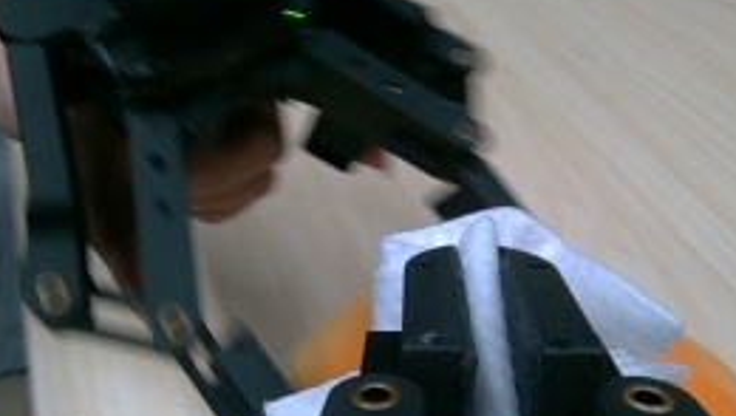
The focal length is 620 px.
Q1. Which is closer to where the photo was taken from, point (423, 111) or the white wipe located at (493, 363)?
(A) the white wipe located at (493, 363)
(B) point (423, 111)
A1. A

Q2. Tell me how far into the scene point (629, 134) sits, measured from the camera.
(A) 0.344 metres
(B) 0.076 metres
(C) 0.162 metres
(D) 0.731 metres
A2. A

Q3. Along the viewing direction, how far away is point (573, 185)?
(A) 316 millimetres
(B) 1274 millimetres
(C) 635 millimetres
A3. A

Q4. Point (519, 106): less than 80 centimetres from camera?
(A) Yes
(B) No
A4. A

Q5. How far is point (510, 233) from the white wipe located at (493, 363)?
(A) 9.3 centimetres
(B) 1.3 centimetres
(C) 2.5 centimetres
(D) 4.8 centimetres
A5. D

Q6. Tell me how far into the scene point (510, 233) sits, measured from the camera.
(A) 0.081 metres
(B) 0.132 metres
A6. B

